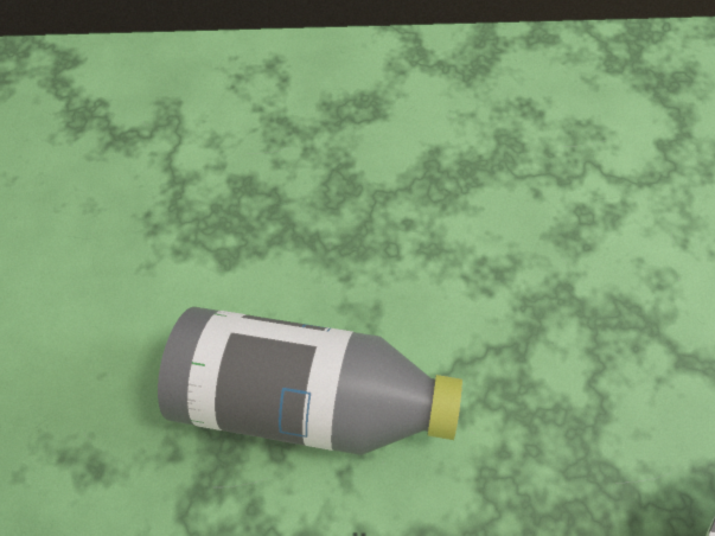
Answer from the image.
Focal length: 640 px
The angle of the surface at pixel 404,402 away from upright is 56 deg.
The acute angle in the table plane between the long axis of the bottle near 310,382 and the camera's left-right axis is 11 deg.
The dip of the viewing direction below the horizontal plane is 65 deg.
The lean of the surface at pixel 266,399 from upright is 58 deg.
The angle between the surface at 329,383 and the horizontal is 9 deg.
